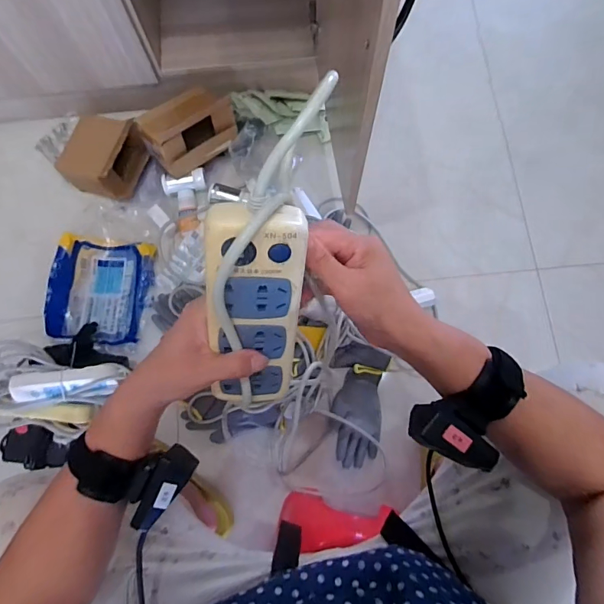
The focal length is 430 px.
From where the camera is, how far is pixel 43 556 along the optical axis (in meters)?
0.318

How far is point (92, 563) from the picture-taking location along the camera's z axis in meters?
0.339

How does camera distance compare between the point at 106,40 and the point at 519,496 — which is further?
the point at 106,40

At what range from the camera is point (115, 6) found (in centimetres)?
77.9

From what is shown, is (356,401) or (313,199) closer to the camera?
(356,401)

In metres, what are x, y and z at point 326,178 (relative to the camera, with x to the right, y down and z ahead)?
(0.058, -0.299, 1.032)

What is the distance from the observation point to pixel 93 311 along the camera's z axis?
93.6cm

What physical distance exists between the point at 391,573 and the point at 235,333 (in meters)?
0.231

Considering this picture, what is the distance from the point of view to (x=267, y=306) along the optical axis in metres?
0.309

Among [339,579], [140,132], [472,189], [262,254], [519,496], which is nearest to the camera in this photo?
[262,254]

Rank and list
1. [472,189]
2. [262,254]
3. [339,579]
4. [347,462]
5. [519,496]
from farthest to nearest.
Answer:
[472,189]
[347,462]
[519,496]
[339,579]
[262,254]

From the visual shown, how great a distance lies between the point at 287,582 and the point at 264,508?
0.498 meters

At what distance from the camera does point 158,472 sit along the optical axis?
0.361 meters

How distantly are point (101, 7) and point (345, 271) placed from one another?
79.5cm

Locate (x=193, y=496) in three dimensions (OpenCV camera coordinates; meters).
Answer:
(-0.194, 0.350, 0.765)

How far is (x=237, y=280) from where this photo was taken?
0.962 feet

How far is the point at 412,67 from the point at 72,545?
114.3 cm

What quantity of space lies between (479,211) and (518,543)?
805mm

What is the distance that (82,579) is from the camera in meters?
0.332

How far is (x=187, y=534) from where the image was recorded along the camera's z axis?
19.54 inches

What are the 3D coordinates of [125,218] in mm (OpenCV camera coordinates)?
(-414, -197, 1001)

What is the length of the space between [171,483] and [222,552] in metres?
0.185

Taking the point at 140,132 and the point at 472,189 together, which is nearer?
the point at 140,132
